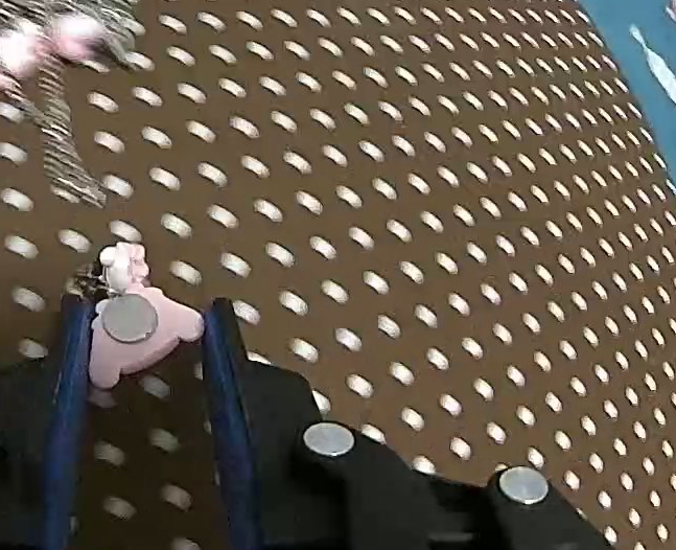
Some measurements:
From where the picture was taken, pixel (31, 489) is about 2.7 in away.
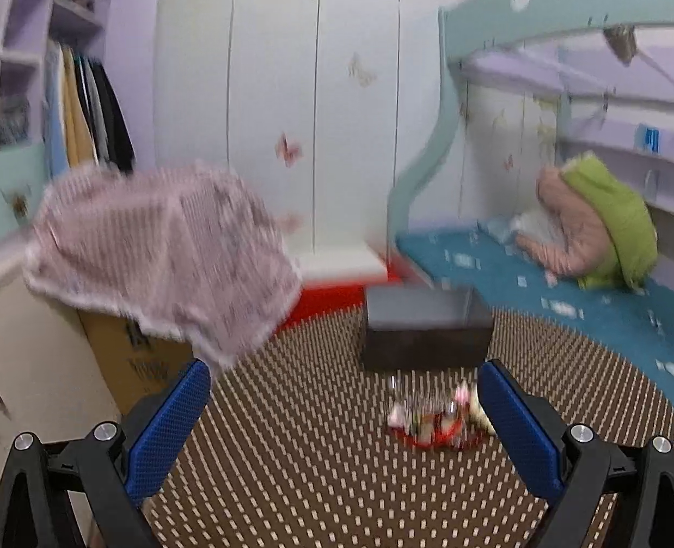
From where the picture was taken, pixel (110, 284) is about 31.1 in away.
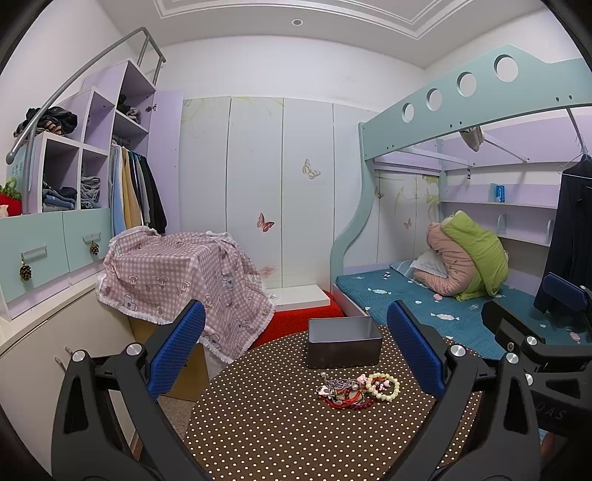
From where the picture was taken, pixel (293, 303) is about 55.7 in away.
